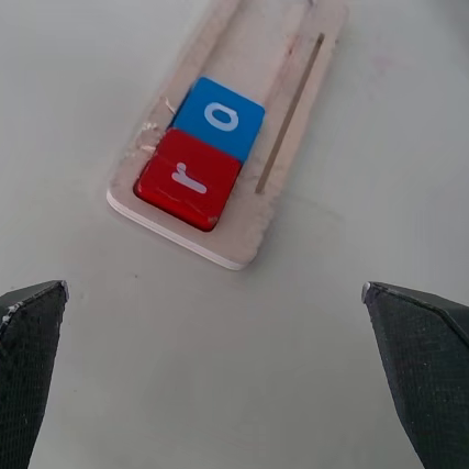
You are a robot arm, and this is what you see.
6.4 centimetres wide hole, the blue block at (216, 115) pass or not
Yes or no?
yes

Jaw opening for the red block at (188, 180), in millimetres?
about 32 millimetres

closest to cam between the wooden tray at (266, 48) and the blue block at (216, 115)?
the blue block

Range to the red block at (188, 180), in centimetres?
about 16.3 centimetres

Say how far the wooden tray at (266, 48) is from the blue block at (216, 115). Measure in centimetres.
about 5.9 centimetres

